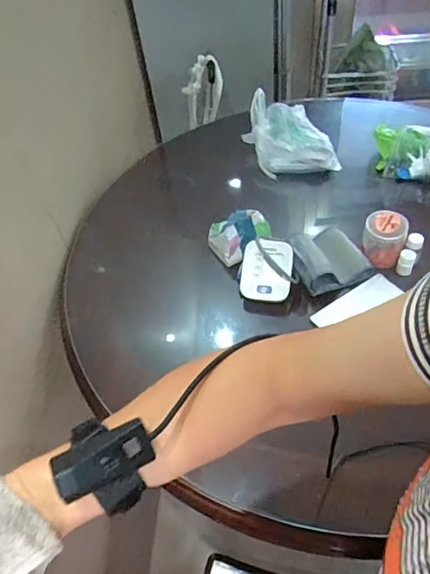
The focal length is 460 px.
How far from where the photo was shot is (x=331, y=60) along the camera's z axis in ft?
6.855

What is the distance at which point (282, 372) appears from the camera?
372 millimetres

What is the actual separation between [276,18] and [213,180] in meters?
0.806

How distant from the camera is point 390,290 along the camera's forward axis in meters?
0.938

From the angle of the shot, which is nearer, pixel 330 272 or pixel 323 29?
pixel 330 272

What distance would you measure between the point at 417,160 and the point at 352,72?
936mm

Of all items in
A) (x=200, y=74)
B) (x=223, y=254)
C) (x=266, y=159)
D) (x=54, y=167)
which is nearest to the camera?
(x=223, y=254)

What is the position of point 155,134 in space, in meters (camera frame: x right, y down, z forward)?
(-0.256, -0.655, 1.953)

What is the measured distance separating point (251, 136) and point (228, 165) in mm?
105

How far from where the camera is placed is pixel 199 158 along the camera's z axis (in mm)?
1284

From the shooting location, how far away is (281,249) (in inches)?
37.86

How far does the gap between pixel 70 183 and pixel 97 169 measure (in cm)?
13.8

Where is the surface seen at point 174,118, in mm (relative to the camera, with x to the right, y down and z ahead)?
(-165, -688, 1856)

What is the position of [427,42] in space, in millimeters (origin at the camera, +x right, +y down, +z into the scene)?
(1065, -1226, 2275)

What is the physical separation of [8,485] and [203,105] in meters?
1.634

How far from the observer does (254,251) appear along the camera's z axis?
3.138 feet

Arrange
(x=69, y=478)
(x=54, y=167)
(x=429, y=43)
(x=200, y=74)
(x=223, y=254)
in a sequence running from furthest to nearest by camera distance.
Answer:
1. (x=429, y=43)
2. (x=54, y=167)
3. (x=200, y=74)
4. (x=223, y=254)
5. (x=69, y=478)

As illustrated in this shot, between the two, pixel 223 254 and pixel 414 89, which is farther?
pixel 414 89

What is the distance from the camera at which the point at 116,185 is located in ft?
4.402

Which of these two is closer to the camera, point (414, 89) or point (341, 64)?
point (341, 64)

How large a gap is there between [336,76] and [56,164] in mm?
1230

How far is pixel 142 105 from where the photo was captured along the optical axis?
71.56 inches

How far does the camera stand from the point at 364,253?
1.002 metres
